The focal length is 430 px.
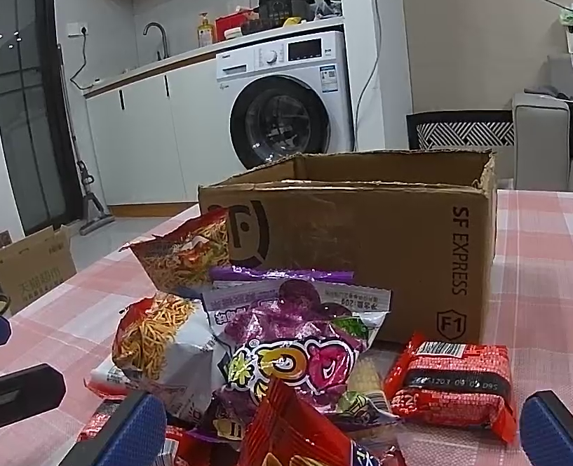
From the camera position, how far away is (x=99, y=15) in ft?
9.495

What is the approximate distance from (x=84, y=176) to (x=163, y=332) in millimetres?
3253

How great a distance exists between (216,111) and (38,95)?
4.983ft

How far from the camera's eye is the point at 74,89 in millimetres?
2848

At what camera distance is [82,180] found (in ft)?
9.891

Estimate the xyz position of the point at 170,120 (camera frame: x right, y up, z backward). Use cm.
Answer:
(-71.6, 68.9, -249.8)

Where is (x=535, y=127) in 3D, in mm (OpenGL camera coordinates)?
(820, 377, -1243)

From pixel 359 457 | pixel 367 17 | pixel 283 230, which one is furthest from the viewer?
pixel 367 17

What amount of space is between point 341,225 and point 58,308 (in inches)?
12.36

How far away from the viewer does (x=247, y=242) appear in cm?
27.9

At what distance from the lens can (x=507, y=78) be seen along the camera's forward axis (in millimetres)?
1941

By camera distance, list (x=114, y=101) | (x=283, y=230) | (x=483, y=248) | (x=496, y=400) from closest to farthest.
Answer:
(x=496, y=400)
(x=483, y=248)
(x=283, y=230)
(x=114, y=101)

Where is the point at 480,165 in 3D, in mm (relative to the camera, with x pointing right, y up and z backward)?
(156, 57, -322)

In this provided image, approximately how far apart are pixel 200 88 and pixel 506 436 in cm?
239.2

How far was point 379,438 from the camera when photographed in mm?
158

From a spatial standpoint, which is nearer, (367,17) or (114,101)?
(367,17)

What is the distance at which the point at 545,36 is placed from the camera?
1753mm

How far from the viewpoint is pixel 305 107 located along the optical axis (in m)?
1.878

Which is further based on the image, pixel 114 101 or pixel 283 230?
pixel 114 101

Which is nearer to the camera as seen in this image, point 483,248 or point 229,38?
point 483,248

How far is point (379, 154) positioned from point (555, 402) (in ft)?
1.013

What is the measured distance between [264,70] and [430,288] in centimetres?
188.9

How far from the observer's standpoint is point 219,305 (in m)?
0.179
